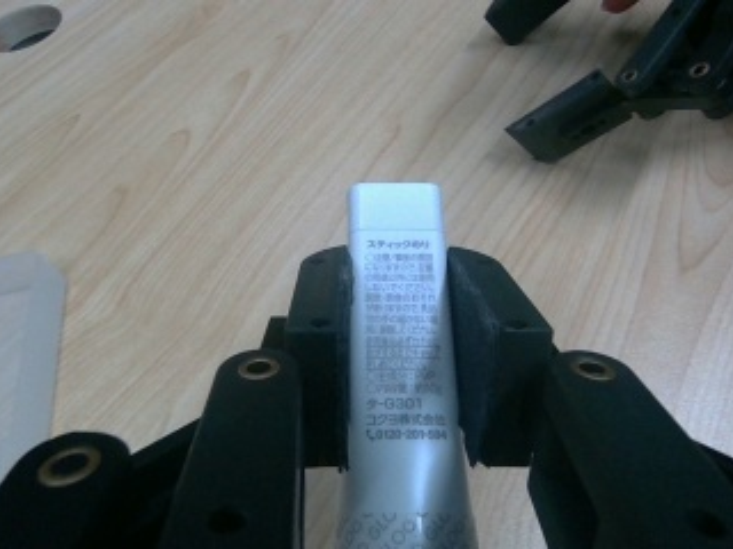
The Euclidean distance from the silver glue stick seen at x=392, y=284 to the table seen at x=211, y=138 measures 174 mm.
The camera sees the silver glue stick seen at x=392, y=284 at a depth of 98 mm.
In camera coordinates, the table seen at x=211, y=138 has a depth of 237 mm.
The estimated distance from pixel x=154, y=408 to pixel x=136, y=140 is 140 mm.
